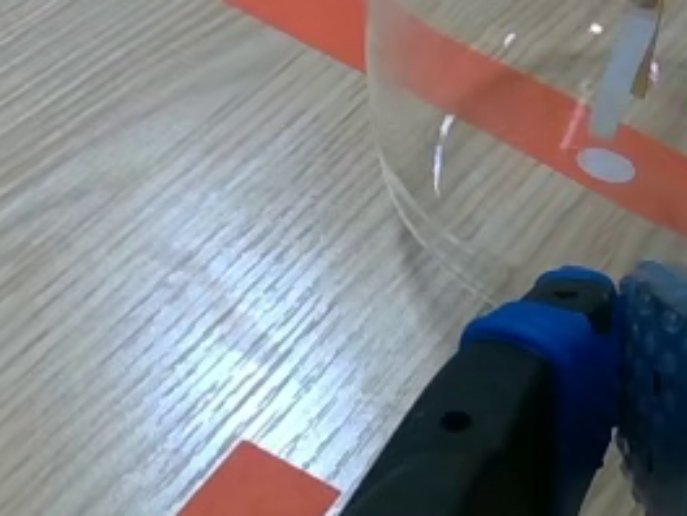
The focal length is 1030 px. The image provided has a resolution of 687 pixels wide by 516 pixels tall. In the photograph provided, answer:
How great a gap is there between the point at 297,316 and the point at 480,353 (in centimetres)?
9.2

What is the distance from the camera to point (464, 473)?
0.081 m

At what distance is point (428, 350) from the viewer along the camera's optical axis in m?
0.184

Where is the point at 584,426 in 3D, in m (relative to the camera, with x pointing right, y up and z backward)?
(0.026, -0.018, -0.109)

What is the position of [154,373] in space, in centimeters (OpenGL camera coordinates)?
(-3.2, -2.0, -18.7)

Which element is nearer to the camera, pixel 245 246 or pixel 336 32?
pixel 245 246

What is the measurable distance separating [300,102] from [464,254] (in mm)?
61

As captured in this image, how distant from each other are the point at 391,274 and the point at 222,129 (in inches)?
2.11

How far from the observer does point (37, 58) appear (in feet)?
0.799

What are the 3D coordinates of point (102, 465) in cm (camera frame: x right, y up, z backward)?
(-3.9, -3.4, -17.7)

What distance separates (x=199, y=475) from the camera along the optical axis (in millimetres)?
174

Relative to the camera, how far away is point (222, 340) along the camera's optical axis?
19.1 centimetres

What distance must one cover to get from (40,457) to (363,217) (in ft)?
0.236

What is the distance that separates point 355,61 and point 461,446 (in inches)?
6.36

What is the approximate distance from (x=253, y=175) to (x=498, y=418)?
0.438 ft

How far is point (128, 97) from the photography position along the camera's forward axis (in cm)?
23.3

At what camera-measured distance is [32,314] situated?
0.198 metres

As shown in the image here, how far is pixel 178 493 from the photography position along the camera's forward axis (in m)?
0.173

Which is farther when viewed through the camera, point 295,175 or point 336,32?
point 336,32

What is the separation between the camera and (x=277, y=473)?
0.567 feet
